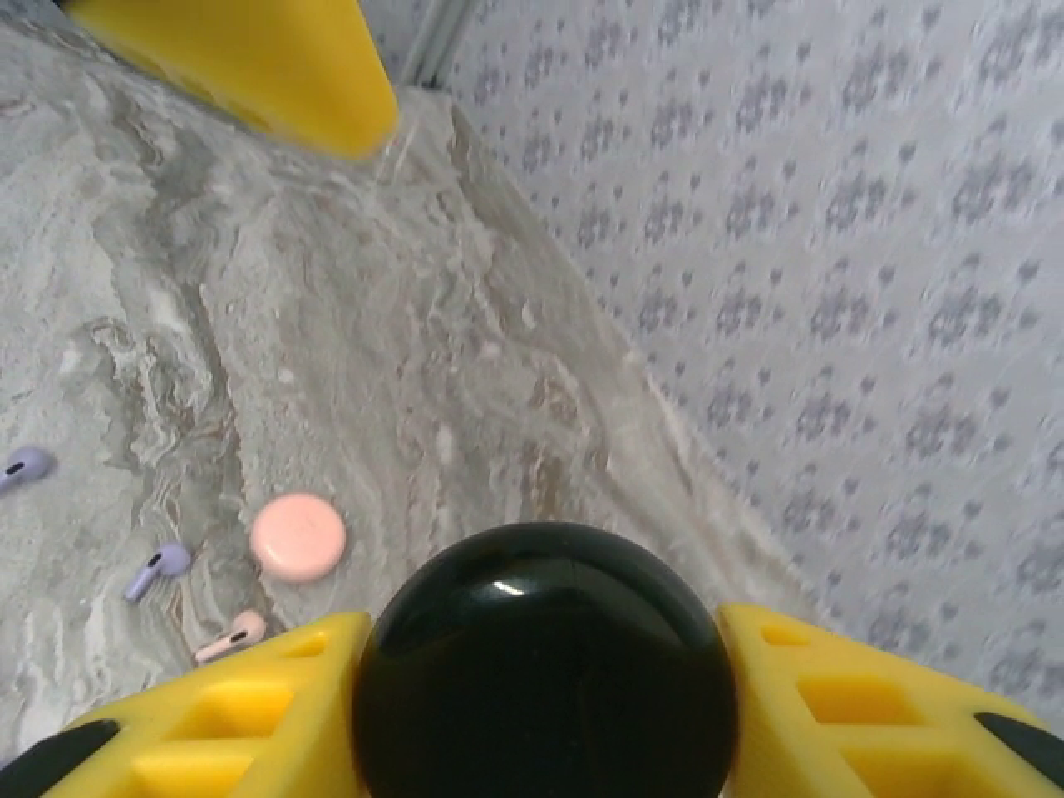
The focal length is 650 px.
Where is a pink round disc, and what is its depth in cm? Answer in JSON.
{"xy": [296, 532], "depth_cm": 34.4}
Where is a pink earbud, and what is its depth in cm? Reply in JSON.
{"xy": [250, 627], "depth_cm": 31.5}
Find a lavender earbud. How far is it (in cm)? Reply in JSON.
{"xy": [172, 561], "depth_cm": 31.5}
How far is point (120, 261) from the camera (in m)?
0.410
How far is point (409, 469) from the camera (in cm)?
42.7
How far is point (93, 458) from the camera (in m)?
0.333
